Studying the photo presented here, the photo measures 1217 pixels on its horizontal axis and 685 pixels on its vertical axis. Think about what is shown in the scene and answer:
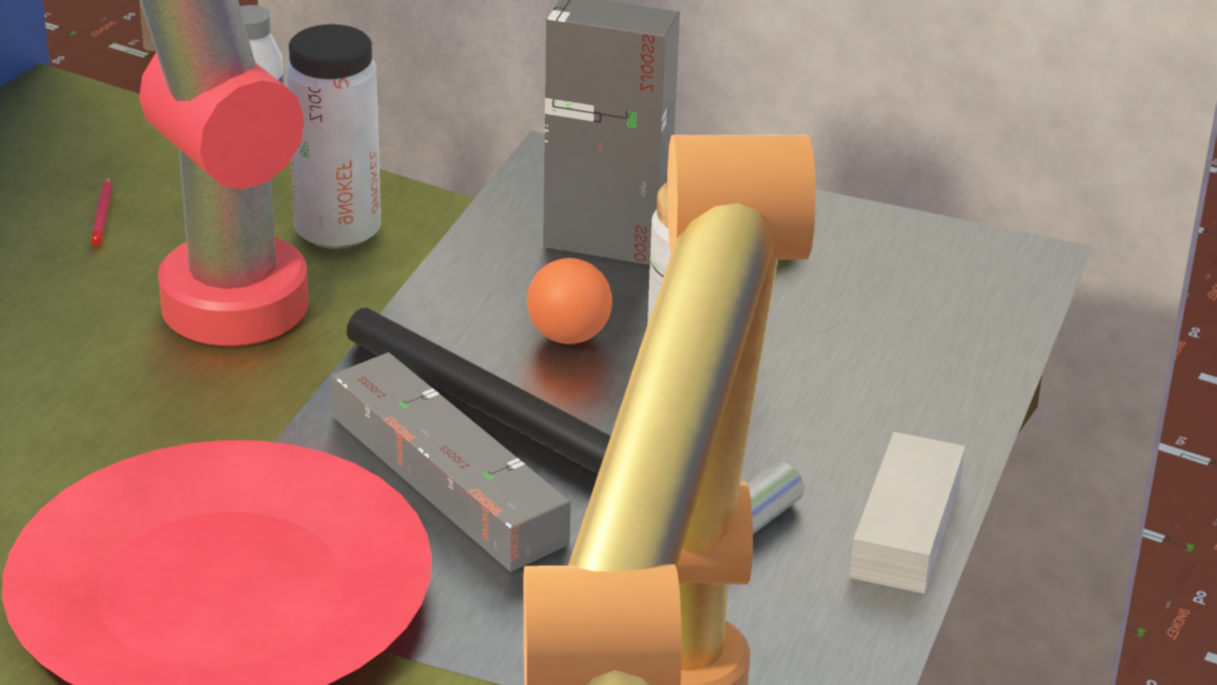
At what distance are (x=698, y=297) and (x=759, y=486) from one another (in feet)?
1.601

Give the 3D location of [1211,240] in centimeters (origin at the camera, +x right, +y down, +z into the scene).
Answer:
(74.3, -12.6, 308.0)

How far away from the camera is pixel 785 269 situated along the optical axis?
1753mm

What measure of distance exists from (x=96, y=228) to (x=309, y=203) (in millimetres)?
156

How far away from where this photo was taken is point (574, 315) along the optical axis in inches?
64.35

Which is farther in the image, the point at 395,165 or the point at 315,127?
the point at 395,165

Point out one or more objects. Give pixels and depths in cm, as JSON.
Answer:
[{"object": "ball", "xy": [569, 301], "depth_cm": 163.2}, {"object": "pen", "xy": [102, 213], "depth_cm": 177.9}]

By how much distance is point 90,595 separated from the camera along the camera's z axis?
56.44 inches

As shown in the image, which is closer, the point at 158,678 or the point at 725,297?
the point at 725,297

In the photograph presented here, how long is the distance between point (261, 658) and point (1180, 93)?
2.806ft

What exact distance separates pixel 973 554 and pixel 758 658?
79.7 cm

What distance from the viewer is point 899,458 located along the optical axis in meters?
1.523

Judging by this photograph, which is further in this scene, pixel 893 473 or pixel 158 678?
pixel 893 473

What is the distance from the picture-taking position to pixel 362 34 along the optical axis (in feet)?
5.605

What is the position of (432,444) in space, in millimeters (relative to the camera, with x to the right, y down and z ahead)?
(-107, 62, 1515)

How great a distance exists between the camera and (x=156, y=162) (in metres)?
1.855

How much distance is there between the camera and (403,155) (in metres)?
2.273

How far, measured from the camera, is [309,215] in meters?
1.745
